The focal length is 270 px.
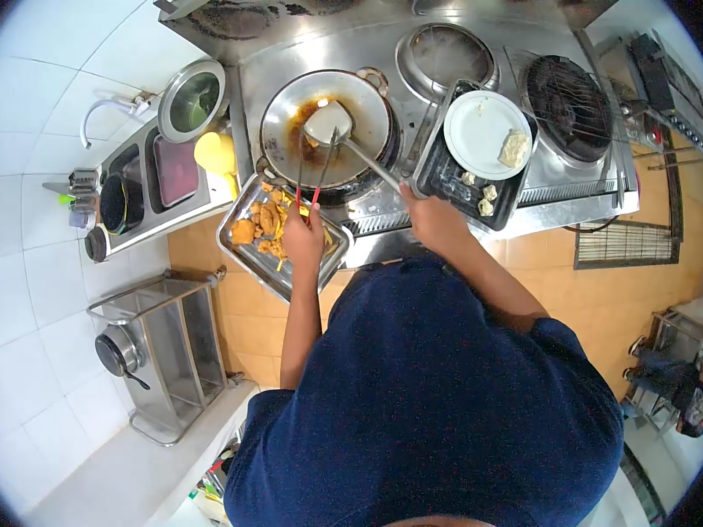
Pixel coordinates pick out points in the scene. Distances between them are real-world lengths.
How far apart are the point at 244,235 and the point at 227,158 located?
0.244m

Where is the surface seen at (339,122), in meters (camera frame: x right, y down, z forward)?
(-0.028, -0.358, 0.620)

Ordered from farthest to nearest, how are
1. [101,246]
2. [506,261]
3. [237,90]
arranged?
[506,261], [101,246], [237,90]

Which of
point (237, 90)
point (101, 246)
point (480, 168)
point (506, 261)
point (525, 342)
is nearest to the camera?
point (525, 342)

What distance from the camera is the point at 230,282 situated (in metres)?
1.602

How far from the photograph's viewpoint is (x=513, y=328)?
0.326 metres

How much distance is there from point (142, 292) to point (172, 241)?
0.420 m

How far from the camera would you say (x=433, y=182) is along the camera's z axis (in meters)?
0.600

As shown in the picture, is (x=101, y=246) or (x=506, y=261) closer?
(x=101, y=246)

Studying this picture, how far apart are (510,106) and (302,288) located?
2.122 feet

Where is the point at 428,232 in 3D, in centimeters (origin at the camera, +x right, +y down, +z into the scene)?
(12.2, -5.0, 41.7)

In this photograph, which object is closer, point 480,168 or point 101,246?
point 480,168

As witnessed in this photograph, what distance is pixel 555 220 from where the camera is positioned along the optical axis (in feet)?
2.008

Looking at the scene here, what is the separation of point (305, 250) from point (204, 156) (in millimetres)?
493

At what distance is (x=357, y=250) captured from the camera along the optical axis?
1.583 meters

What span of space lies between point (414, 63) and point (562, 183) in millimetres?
580

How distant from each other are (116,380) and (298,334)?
1546 millimetres

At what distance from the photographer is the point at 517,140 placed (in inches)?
19.83

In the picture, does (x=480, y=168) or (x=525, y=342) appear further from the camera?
(x=480, y=168)

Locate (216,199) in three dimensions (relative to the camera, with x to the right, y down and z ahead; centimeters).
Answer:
(-46.3, -22.3, 83.2)

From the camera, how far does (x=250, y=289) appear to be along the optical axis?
1638mm

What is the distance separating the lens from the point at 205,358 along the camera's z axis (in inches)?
59.56

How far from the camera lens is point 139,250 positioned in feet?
4.539
